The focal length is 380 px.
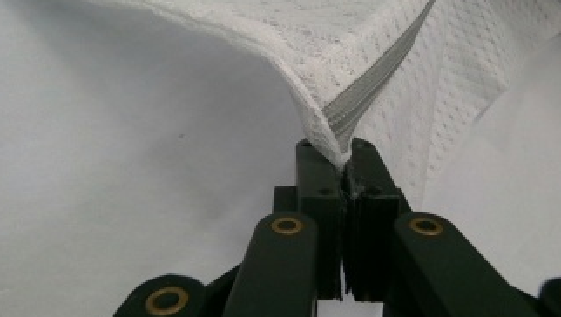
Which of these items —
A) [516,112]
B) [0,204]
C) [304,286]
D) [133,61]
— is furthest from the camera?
[516,112]

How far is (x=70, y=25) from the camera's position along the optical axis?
130 mm

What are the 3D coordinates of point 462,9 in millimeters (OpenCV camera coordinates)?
(104, -85, 211)

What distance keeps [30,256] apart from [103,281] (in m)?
0.02

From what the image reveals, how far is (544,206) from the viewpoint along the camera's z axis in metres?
0.19

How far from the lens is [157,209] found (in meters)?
0.12

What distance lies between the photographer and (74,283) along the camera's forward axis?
4.21 inches

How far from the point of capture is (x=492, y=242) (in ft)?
0.56

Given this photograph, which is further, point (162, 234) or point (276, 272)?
point (162, 234)

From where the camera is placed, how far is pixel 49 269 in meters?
0.11

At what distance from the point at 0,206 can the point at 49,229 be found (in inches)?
0.55

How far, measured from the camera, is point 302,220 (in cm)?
7.7

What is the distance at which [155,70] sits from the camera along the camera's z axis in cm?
13.6

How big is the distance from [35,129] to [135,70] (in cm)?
3.6

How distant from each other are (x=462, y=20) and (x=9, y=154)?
21.9cm

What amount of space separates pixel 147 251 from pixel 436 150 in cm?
13.0

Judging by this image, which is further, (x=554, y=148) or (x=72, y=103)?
(x=554, y=148)

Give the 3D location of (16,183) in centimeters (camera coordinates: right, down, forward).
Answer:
(-7.5, 0.7, 11.0)

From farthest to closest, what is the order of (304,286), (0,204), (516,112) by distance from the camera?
1. (516,112)
2. (0,204)
3. (304,286)

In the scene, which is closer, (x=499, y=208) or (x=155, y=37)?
(x=155, y=37)

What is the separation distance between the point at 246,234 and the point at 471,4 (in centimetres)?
18.8

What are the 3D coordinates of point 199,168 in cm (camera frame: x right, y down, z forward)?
(-2.7, 0.3, 13.0)

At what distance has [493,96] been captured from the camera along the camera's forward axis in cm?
19.9
